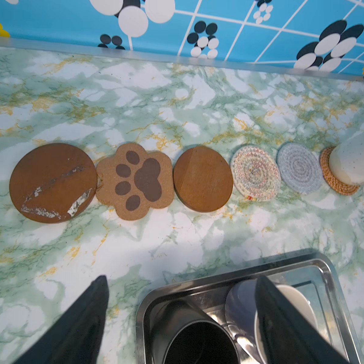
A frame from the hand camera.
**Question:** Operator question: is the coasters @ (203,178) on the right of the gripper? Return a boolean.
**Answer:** True

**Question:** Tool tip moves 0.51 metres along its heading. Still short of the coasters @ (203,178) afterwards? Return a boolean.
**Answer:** False

